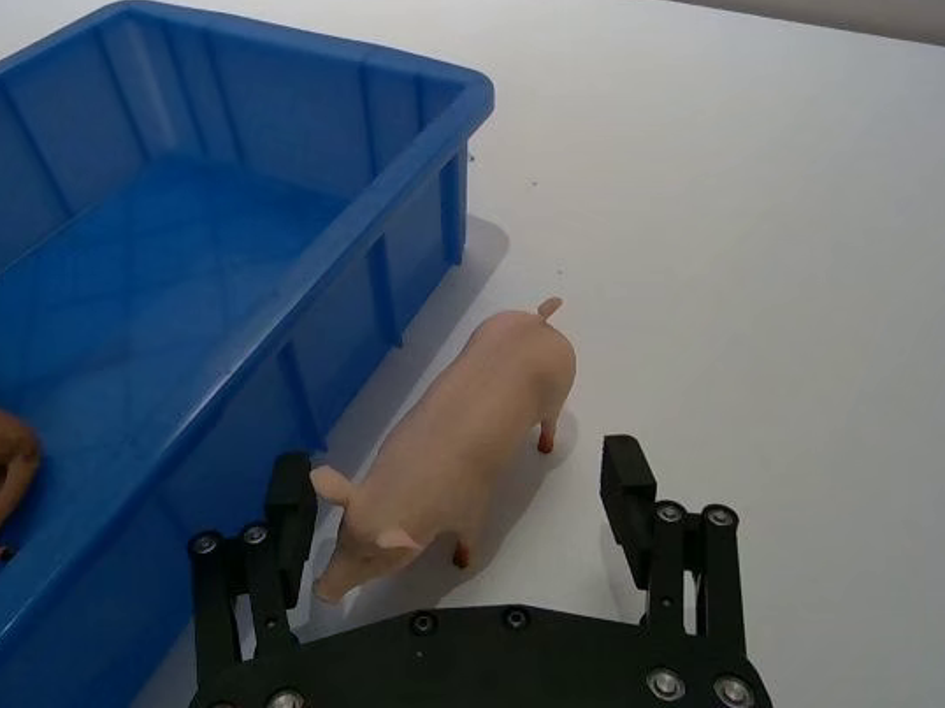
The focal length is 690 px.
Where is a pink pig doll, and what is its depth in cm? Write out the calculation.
Pixel: (485, 401)
Edges: (317, 587), (574, 358)
Span in pixels = sqrt((574 - 317)**2 + (587 - 358)**2) = 344 px
True span ~ 8.9 cm
Distance = focal length * true span / span in pixels = 690 * 8.9 / 344 = 17.9 cm
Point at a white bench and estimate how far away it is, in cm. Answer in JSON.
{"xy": [757, 216], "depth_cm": 29.6}
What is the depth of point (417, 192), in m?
0.21
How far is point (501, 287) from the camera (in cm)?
27.2
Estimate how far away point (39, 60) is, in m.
0.26
